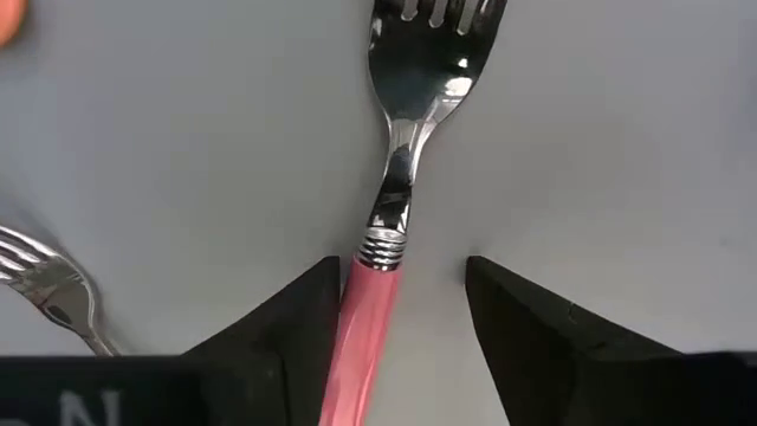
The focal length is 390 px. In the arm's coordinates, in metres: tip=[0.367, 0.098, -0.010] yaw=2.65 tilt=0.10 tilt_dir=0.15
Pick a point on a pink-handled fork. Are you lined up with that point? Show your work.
Pink-handled fork: pixel (385, 225)
Where the gripper would land: (416, 278)
Error right in the image ~ -0.008 m
Error up in the image ~ 0.022 m
Image right, in the arm's axes = (cos(yaw), sin(yaw)) = (cos(2.65), sin(2.65)) = (-0.882, 0.472)
Image up, in the arm's axes = (-sin(yaw), cos(yaw)) = (-0.472, -0.882)
Move = error right * image right + error up * image up = -0.008 * (-0.882, 0.472) + 0.022 * (-0.472, -0.882) = (-0.003, -0.023) m
Goal = tip + move = (0.367, 0.098) + (-0.003, -0.023) = (0.364, 0.075) m
Length of the move = sqrt((-0.003)**2 + (-0.023)**2) = 0.023 m
Lined up (within 0.02 m)? 0.023 >= 0.02, so no
